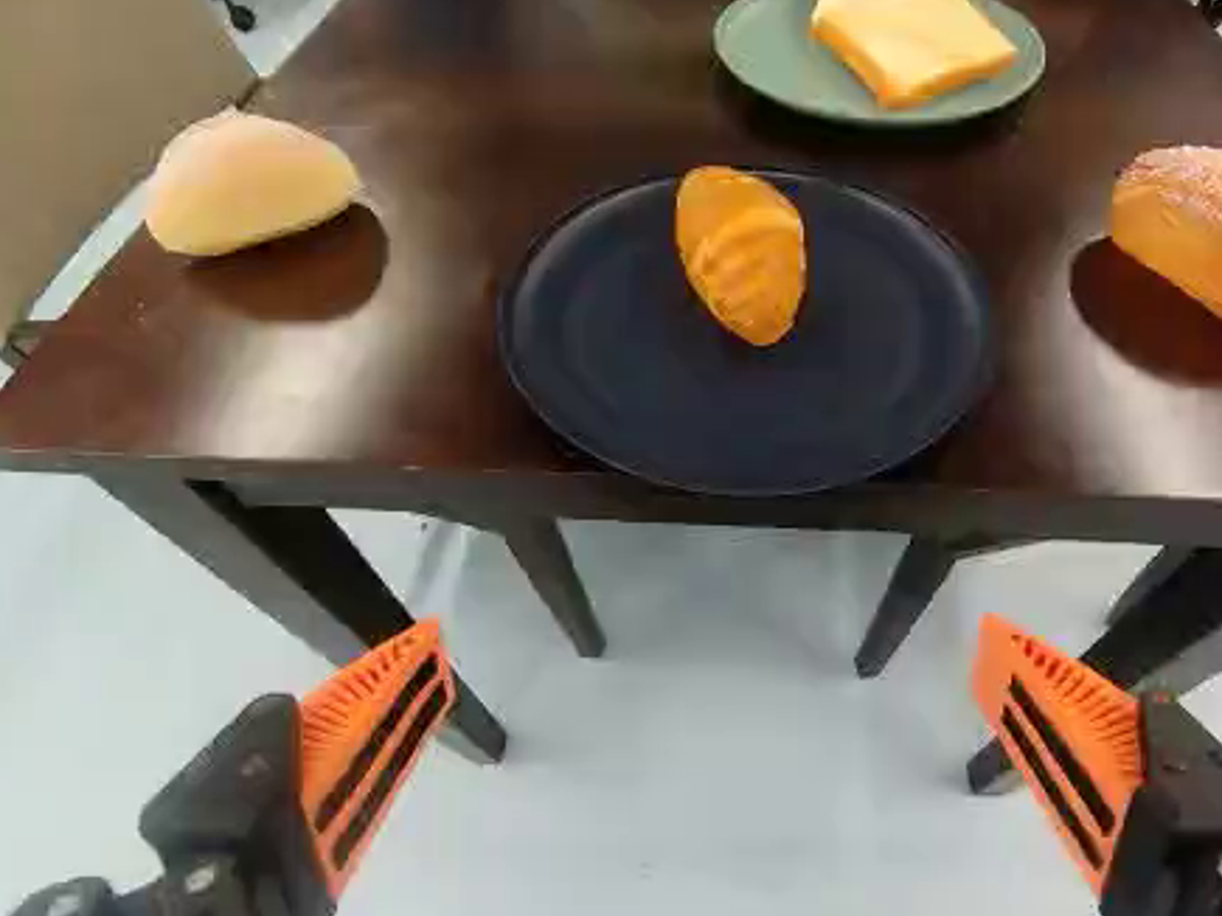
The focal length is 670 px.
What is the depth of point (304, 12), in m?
2.358
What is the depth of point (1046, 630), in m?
1.009
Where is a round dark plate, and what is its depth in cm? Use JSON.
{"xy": [613, 349], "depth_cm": 34.8}
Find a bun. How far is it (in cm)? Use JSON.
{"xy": [1220, 223], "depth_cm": 34.3}
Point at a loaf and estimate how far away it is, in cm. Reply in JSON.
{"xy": [737, 231], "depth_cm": 33.7}
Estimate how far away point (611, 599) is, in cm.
104.8
